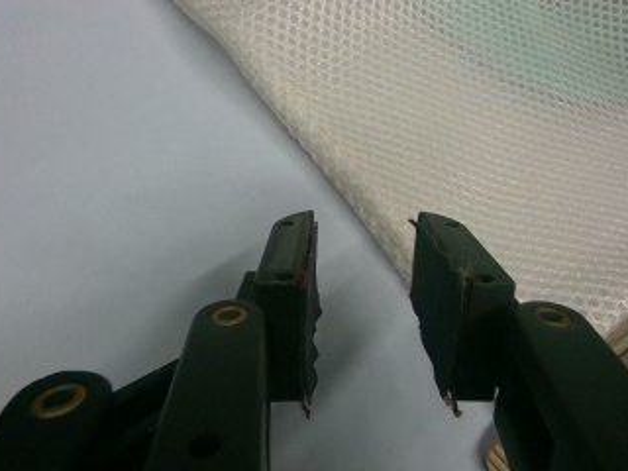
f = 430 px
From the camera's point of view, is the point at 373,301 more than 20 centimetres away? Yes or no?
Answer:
no
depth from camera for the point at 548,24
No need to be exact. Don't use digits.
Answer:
eighteen centimetres
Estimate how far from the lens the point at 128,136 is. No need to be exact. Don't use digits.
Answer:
fourteen centimetres
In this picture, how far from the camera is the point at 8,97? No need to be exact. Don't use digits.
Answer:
fifteen centimetres
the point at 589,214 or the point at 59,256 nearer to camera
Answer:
the point at 59,256
